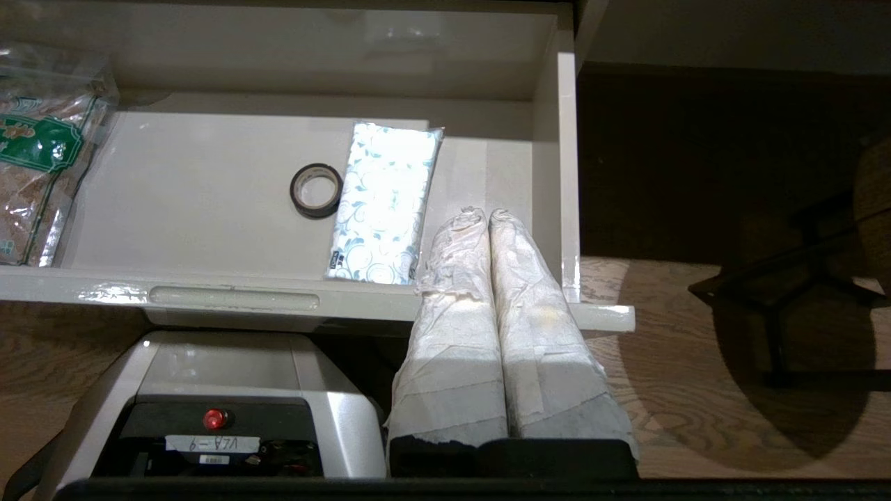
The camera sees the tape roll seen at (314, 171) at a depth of 0.552 meters.
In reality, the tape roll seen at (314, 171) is 0.062 meters wide.
